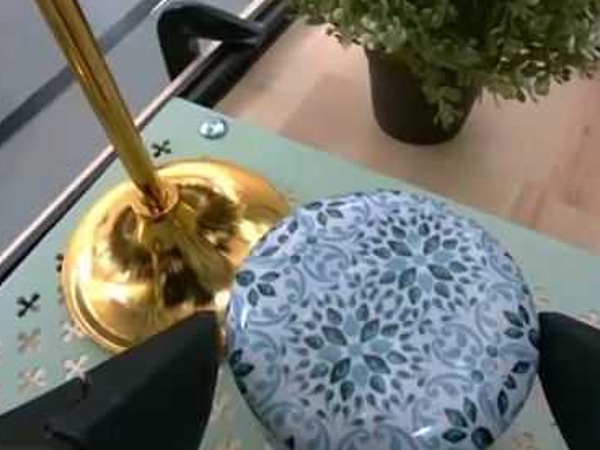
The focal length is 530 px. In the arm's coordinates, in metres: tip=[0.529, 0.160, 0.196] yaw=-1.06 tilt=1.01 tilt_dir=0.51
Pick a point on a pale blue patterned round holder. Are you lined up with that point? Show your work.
Pale blue patterned round holder: pixel (377, 343)
Spot straight below the gripper: (381, 333)
Gap right in the image ≈ -0.003 m
Gap up in the image ≈ -0.009 m
Image right, in the arm's axes = (cos(yaw), sin(yaw)) = (cos(-1.06), sin(-1.06)) = (0.489, -0.872)
Image up, in the arm's axes = (-sin(yaw), cos(yaw)) = (0.872, 0.489)
Move = gap right × image right + gap up × image up = -0.003 × (0.489, -0.872) + (-0.009) × (0.872, 0.489) = (-0.009, -0.002) m
New position = tip + move = (0.529, 0.160) + (-0.009, -0.002) = (0.520, 0.158) m
Distance to move = √((-0.009)² + (-0.002)²) = 0.009 m
Lined up (within 0.02 m)? 0.009 < 0.02, so yes
